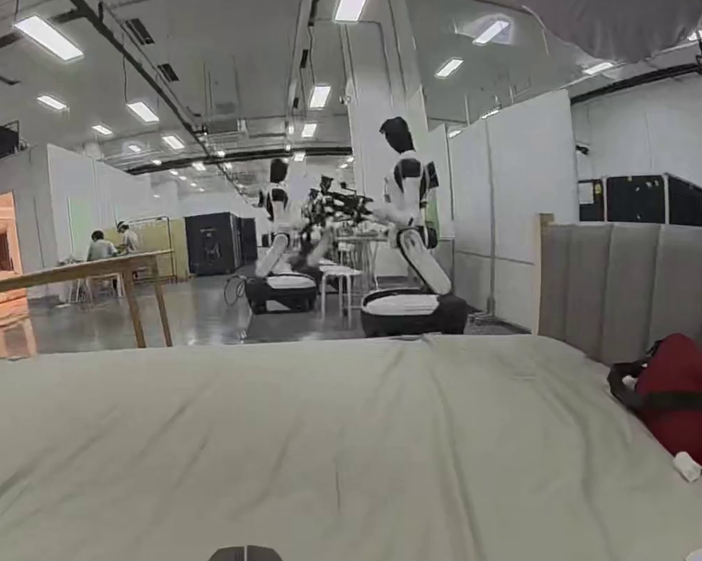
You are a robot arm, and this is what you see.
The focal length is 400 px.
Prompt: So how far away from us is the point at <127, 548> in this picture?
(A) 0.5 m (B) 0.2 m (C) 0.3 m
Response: C

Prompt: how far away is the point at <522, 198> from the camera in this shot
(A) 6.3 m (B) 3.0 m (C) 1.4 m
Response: B

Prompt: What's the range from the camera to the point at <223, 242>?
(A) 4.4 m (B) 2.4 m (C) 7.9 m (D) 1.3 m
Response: C

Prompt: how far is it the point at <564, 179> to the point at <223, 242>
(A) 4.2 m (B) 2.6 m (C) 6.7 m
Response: C

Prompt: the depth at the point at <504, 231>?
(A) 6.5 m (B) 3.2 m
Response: B

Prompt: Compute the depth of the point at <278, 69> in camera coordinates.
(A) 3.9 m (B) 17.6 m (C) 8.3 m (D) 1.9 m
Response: C

